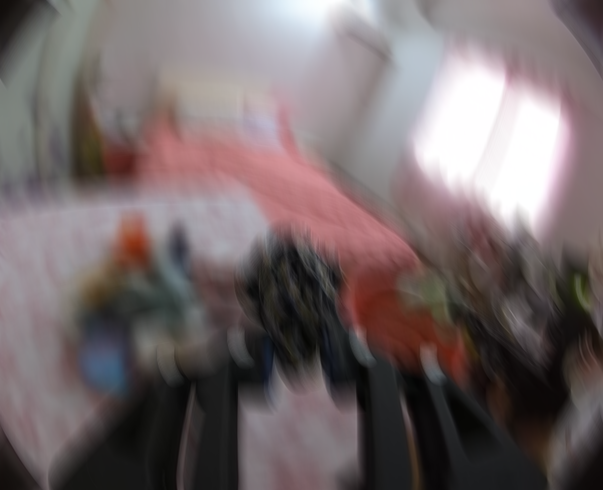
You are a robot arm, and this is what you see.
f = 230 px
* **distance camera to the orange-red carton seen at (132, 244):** 24 centimetres
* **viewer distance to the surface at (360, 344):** 8 centimetres
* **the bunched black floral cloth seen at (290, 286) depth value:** 10 centimetres
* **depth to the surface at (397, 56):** 221 centimetres
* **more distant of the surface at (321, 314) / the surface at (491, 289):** the surface at (491, 289)
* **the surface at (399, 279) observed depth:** 46 centimetres
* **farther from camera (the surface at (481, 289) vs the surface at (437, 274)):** the surface at (437, 274)
